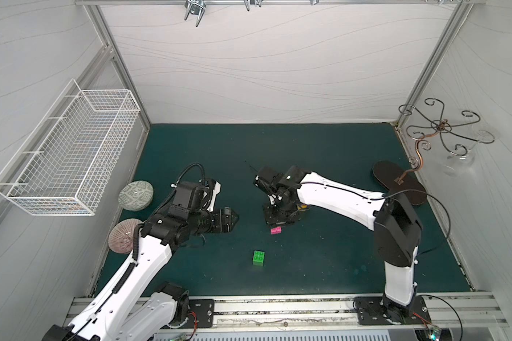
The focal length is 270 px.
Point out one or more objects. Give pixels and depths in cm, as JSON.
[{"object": "green lego brick", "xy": [258, 257], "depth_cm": 81.9}, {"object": "grey green round plate", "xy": [137, 195], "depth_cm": 98.1}]
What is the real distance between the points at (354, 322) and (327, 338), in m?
0.092
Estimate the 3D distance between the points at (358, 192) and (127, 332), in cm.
51.9
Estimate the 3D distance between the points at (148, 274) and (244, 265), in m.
0.418
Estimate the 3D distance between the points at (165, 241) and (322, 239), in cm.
55.1
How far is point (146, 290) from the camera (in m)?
0.496
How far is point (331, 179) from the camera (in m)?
0.595
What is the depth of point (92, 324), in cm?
40.5
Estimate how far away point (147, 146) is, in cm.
117.1
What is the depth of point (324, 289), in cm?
79.6
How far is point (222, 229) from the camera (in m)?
0.686
